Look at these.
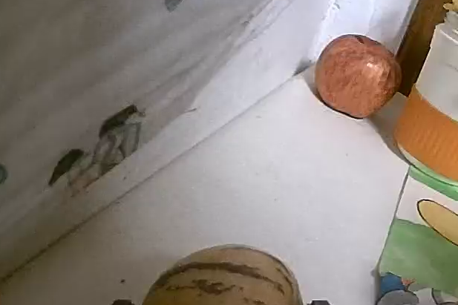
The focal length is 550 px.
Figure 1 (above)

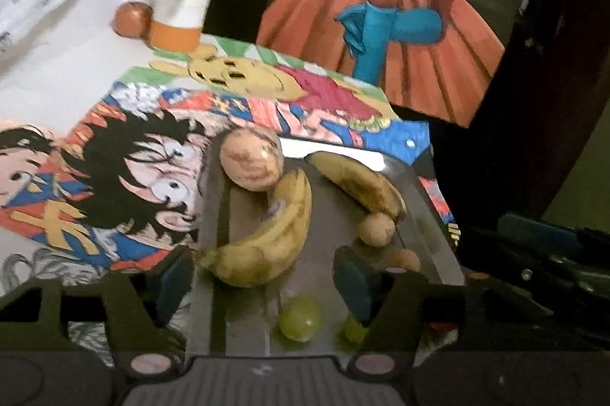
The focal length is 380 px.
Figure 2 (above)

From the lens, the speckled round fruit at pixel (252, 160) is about 29 cm away.
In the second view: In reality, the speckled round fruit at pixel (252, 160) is 5 cm wide.
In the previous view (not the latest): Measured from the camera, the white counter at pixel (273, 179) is 30 cm away.
